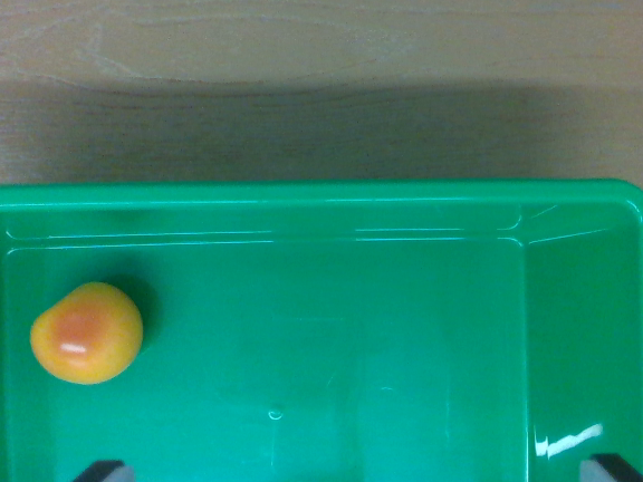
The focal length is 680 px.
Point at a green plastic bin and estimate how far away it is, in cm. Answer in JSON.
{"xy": [592, 213], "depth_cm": 36.2}
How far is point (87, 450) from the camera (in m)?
0.443
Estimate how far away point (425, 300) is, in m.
0.459
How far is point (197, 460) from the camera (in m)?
0.448
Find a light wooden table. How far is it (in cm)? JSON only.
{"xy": [357, 40], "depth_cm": 45.8}
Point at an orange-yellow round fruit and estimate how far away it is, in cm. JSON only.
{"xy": [86, 331], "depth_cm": 39.4}
